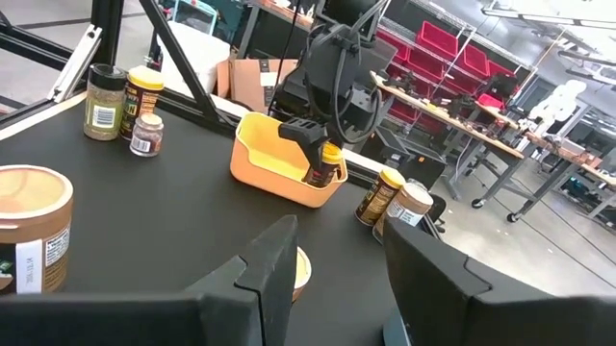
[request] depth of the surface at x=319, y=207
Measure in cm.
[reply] I'd say 57.9 centimetres.
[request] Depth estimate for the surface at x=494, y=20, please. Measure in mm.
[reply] Roughly 4552 millimetres from the viewpoint.
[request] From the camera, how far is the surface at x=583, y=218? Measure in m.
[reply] It's about 5.233 metres away.
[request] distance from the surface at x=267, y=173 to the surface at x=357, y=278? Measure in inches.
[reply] Straight line: 8.5 inches.
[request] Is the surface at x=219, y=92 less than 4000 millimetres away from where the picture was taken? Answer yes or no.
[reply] yes
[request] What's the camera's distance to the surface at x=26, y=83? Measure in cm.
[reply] It's roughly 190.1 centimetres from the lens.
